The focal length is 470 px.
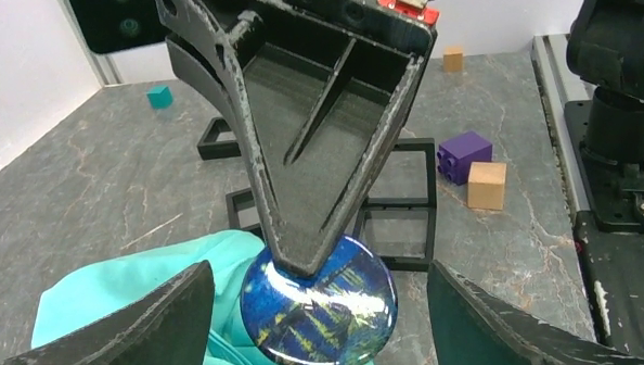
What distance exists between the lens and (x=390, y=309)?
0.415 feet

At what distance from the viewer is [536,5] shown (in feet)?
2.15

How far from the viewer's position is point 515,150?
47.4cm

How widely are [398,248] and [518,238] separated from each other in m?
0.10

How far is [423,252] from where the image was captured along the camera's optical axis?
0.38m

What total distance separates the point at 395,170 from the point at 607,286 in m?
0.22

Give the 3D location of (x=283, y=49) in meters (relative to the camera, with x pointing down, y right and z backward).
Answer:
(-0.048, -0.014, -0.174)

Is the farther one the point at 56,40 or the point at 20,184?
the point at 56,40

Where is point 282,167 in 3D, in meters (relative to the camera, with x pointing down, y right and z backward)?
(-0.004, -0.012, -0.146)

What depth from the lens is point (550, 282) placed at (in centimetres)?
33.7

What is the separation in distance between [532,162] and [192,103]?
1.592ft

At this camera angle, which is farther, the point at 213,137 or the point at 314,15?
the point at 213,137

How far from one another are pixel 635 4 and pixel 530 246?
18.9cm

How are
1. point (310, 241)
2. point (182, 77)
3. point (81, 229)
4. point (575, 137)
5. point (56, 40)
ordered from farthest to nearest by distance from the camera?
point (56, 40), point (81, 229), point (575, 137), point (182, 77), point (310, 241)

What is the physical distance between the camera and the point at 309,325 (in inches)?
4.78

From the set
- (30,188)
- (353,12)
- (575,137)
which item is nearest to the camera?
(353,12)

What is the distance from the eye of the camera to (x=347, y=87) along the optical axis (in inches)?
6.55

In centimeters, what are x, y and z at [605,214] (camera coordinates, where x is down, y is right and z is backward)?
(2.6, 22.6, -36.8)

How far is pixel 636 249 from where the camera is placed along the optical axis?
346mm

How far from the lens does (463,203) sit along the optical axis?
424mm

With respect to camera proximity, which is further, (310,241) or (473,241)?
(473,241)

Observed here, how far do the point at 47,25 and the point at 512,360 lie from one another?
2.904ft

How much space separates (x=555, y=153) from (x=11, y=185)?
2.164 feet
